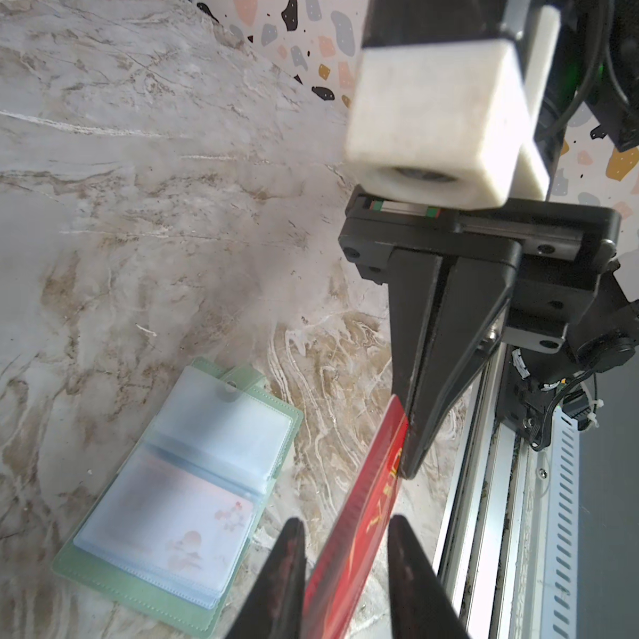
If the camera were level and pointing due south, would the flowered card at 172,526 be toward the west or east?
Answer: East
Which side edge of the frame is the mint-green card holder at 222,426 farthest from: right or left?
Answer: Right
